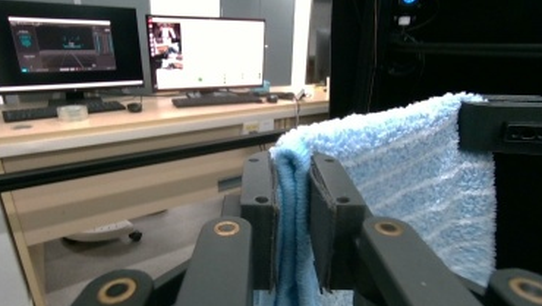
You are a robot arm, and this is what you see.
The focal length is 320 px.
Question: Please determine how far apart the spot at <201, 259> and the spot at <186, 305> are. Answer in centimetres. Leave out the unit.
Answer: 1

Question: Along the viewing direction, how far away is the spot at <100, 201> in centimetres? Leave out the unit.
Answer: 121

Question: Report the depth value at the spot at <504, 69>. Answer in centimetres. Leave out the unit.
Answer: 107

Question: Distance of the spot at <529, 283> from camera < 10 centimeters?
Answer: yes

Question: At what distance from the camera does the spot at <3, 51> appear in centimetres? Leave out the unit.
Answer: 120

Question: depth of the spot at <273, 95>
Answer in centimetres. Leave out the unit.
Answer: 166

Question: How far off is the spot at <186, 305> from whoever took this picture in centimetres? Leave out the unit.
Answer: 5

